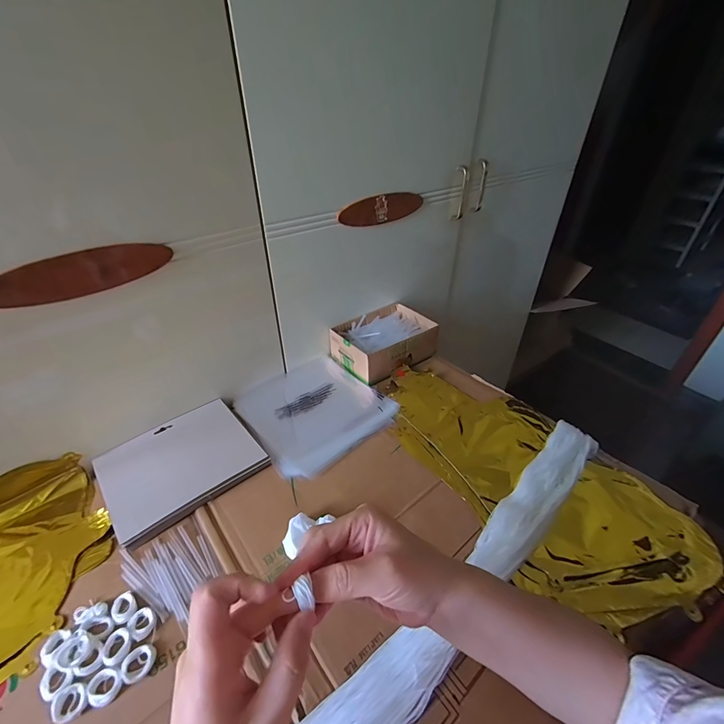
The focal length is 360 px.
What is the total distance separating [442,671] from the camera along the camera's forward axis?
33.9cm

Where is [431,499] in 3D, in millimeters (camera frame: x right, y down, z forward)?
(94, 187, 491)

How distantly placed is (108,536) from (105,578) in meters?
0.053

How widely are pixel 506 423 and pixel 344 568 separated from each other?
18.14 inches

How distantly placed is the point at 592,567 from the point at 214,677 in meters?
0.448

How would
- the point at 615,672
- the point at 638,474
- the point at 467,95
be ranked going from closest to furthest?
1. the point at 615,672
2. the point at 638,474
3. the point at 467,95

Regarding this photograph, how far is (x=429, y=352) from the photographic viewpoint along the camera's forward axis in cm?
74.6

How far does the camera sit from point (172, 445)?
538mm

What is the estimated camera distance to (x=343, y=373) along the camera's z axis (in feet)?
2.390

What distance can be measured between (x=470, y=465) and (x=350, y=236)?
523mm

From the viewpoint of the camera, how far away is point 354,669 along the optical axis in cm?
34.7

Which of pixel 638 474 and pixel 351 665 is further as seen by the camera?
pixel 638 474

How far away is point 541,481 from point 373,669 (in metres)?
0.310

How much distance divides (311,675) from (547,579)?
27.7 centimetres

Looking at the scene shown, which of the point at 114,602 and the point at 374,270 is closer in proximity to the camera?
the point at 114,602

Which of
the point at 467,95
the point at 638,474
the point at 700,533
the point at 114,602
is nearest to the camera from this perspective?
the point at 114,602

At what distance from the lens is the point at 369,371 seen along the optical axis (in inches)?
26.06

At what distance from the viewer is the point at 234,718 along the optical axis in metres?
0.171

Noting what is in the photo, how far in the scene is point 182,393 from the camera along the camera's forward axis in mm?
595

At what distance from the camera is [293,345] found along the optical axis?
0.787 m

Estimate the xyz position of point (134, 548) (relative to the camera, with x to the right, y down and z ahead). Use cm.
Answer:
(-27.3, 22.4, 43.4)

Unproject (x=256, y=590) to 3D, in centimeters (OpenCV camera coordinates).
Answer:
(-5.9, 12.7, 20.1)

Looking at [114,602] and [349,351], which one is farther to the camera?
[349,351]
